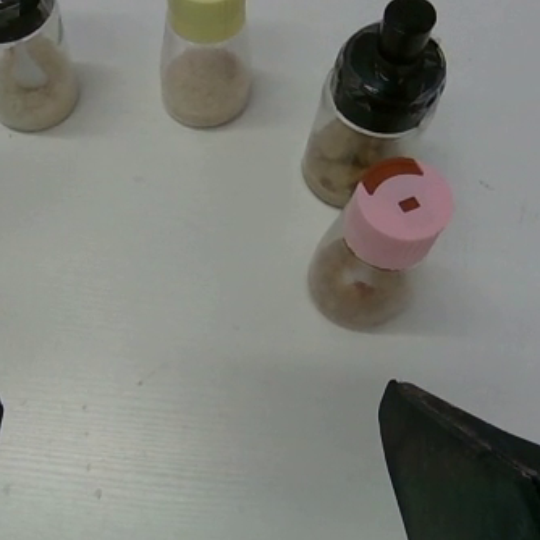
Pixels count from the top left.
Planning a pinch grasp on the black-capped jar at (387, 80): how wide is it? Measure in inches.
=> 2.3in
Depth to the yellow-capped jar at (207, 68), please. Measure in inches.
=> 15.5in
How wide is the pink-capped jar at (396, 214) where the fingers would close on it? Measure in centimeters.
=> 4.5cm
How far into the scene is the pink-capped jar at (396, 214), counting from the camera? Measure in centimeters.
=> 29.9cm
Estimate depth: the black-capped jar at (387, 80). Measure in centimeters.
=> 32.2cm
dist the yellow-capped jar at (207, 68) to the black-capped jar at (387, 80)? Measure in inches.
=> 4.7in
